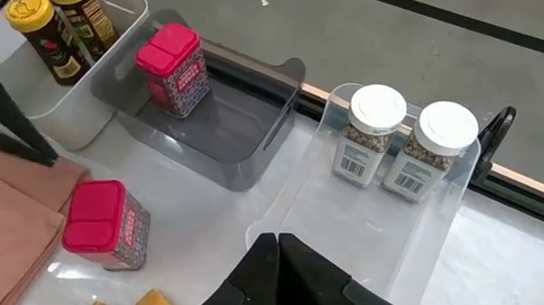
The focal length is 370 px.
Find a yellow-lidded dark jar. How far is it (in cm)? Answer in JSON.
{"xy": [85, 24], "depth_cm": 43.6}
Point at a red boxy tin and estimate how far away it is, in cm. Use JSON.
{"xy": [168, 59], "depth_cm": 37.8}
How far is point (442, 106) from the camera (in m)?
0.30
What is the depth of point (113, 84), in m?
0.41
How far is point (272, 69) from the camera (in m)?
0.43
